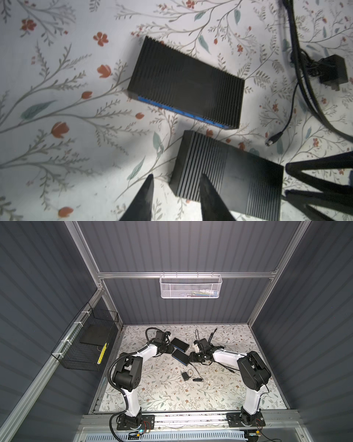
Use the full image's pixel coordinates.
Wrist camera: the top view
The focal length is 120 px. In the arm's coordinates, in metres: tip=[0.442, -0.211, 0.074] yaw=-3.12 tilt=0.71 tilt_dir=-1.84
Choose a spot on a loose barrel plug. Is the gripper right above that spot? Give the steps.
Loose barrel plug: pixel (273, 140)
Where the gripper would land: (163, 165)
Offset right in the picture ≈ 0.175 m
Offset up in the picture ≈ 0.027 m
Picture right, in the arm's axes = (cos(yaw), sin(yaw)) = (cos(-3.12), sin(-3.12)) = (-1.000, -0.022)
Picture up, in the arm's axes = (-sin(yaw), cos(yaw)) = (0.022, -1.000)
Move = offset right × picture right + offset up × picture up = 0.175 × (-1.000, -0.022) + 0.027 × (0.022, -1.000) = (-0.174, -0.031) m
Target = tip + move = (0.442, -0.211) + (-0.174, -0.031) = (0.268, -0.242) m
Distance to move = √((-0.174)² + (-0.031)²) = 0.177 m
Lined up (within 0.02 m)? 0.177 ≥ 0.02, so no
